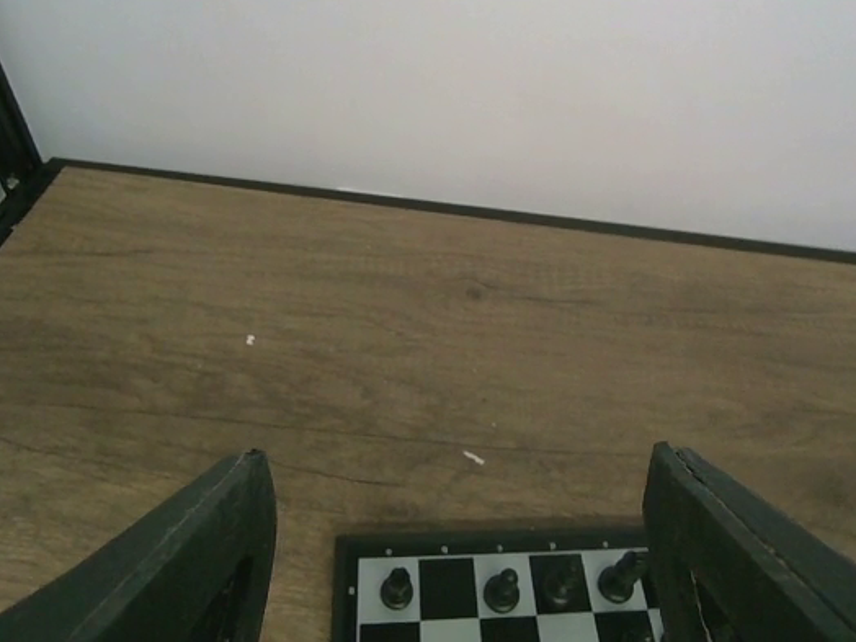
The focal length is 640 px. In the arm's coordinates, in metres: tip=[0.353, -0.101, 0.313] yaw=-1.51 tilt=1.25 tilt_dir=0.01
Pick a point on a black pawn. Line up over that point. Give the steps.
Black pawn: pixel (500, 592)
Where the gripper would land: below the picture
Offset right in the picture ≈ 0.058 m
Offset up in the picture ≈ 0.079 m
Picture right, in the arm's axes = (cos(yaw), sin(yaw)) = (cos(-1.51), sin(-1.51)) = (0.061, -0.998)
Picture up, in the arm's axes = (-sin(yaw), cos(yaw)) = (0.998, 0.061)
Move = offset right × picture right + offset up × picture up = 0.058 × (0.061, -0.998) + 0.079 × (0.998, 0.061) = (0.082, -0.053) m
New position = tip + move = (0.353, -0.101) + (0.082, -0.053) = (0.435, -0.154) m
Length of the move = √(0.082² + (-0.053)²) = 0.098 m
Lined up before moving (within 0.02 m)? 0.098 ≥ 0.02, so no
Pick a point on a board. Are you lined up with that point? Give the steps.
Board: pixel (448, 567)
Where the gripper would land: below the picture
Offset right in the picture ≈ 0.030 m
Offset up in the picture ≈ 0.092 m
Picture right, in the arm's axes = (cos(yaw), sin(yaw)) = (cos(-1.51), sin(-1.51)) = (0.061, -0.998)
Picture up, in the arm's axes = (-sin(yaw), cos(yaw)) = (0.998, 0.061)
Move = offset right × picture right + offset up × picture up = 0.030 × (0.061, -0.998) + 0.092 × (0.998, 0.061) = (0.094, -0.024) m
New position = tip + move = (0.353, -0.101) + (0.094, -0.024) = (0.447, -0.125) m
Length of the move = √(0.094² + (-0.024)²) = 0.097 m
Lined up (within 0.02 m)? 0.097 ≥ 0.02, so no
